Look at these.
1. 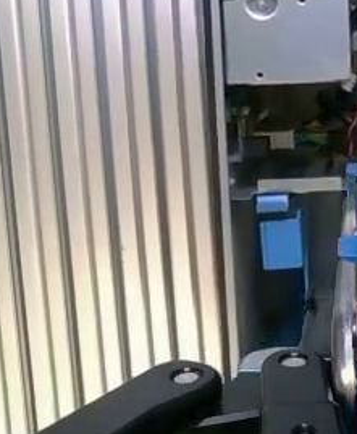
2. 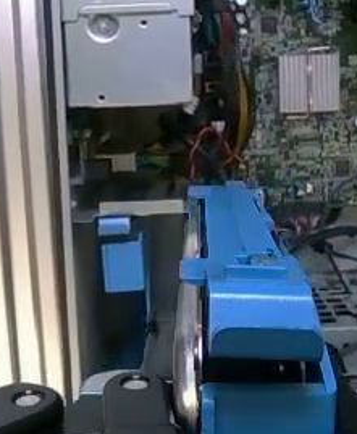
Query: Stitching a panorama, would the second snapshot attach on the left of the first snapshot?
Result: no
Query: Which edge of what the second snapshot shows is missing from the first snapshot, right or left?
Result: right
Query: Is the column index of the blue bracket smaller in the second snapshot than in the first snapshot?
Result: yes
